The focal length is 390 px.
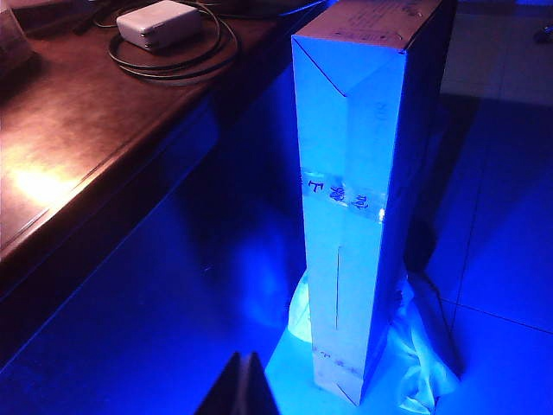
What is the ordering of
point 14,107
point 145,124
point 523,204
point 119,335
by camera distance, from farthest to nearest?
1. point 523,204
2. point 119,335
3. point 14,107
4. point 145,124

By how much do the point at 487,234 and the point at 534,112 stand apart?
2.593ft

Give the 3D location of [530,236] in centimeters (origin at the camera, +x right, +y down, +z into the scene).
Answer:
(74.8, 9.1, 118.8)

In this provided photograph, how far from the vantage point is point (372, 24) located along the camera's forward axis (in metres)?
0.378

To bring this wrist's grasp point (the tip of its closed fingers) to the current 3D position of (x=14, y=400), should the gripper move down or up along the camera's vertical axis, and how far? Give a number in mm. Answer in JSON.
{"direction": "down", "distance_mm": 131}

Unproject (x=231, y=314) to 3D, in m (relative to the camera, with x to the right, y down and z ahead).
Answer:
(-0.090, 0.194, 0.705)

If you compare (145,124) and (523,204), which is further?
(523,204)

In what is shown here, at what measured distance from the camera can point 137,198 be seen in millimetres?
331

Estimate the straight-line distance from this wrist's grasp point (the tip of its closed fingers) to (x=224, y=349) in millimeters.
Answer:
666

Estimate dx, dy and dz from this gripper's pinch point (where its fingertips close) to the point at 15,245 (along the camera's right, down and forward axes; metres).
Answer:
(-0.164, -0.011, 0.160)

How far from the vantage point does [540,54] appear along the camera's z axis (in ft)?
6.705

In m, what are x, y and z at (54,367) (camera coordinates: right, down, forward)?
(-0.214, 0.152, 0.372)

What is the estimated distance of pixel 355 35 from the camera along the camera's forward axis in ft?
1.197

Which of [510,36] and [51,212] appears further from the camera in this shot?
[510,36]

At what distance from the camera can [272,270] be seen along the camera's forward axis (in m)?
0.845

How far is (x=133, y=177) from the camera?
32.3 cm

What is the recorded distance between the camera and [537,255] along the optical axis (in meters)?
1.137

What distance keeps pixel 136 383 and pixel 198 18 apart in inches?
18.20

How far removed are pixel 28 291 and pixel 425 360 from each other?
0.841 metres

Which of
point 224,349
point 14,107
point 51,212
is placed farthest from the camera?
point 224,349

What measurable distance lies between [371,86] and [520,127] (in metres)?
1.528

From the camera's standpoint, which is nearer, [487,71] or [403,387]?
[403,387]

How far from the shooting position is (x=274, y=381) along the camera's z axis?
0.928 meters

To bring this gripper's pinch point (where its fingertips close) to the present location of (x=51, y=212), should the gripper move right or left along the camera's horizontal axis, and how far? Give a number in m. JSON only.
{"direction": "left", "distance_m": 0.153}

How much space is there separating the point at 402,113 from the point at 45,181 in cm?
31.5

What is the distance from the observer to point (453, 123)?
1.667 m

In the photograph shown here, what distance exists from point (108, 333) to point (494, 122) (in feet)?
5.553
